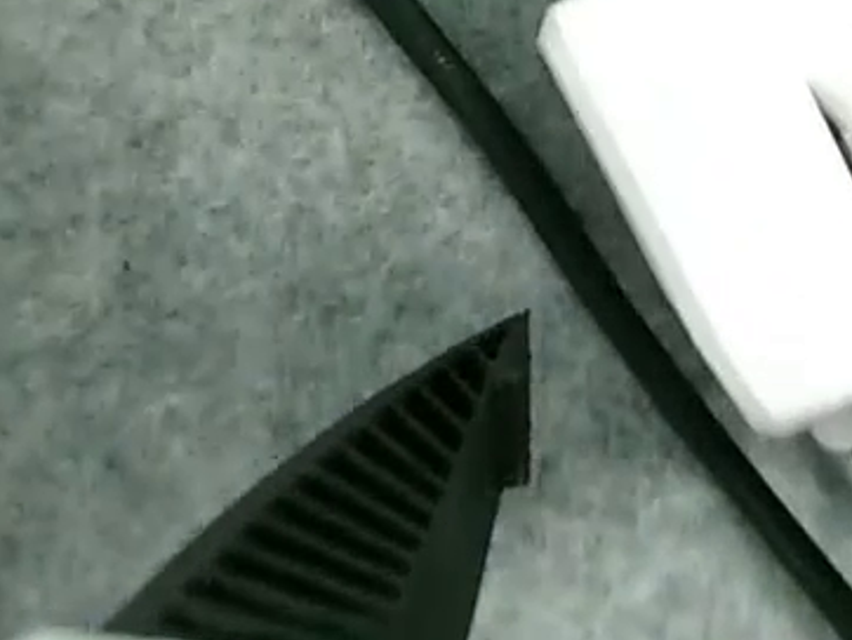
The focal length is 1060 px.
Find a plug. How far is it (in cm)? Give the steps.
Pixel: (690, 102)
Opposite edges: (646, 254), (839, 155)
Size in pixels = √((839 - 646)² + (254 - 155)²) = 217 px
Physical size ≈ 2.2 cm
Distance from the camera = focal length · physical size / size in pixels = 1060 · 2.2 / 217 = 10.7 cm
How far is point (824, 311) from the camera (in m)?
0.106
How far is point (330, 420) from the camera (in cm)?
14.2
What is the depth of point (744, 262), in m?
0.106
